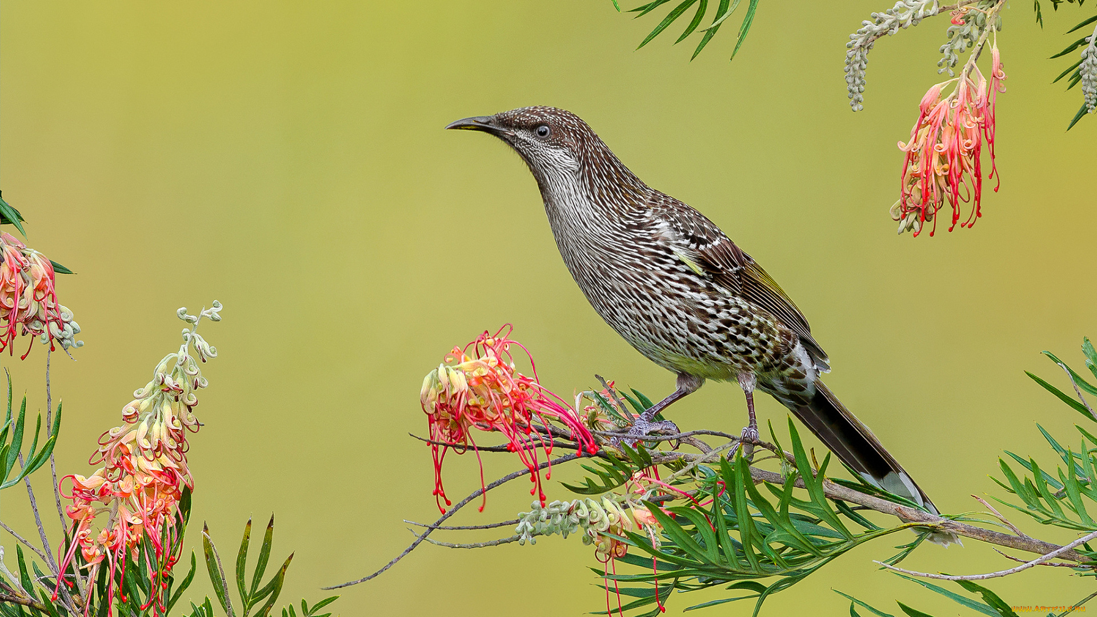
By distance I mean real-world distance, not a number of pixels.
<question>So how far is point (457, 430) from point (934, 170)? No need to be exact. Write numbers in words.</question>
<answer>twenty-three centimetres</answer>
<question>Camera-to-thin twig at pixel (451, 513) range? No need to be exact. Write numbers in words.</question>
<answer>fifty-three centimetres</answer>
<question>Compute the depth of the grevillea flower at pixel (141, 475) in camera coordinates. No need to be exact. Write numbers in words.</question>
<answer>fifty-one centimetres</answer>
